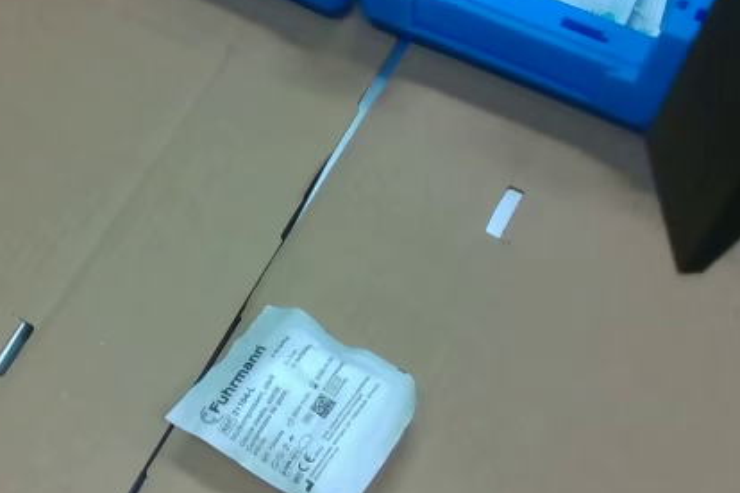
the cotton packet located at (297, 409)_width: 8 cm.
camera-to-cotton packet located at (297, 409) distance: 44 cm.
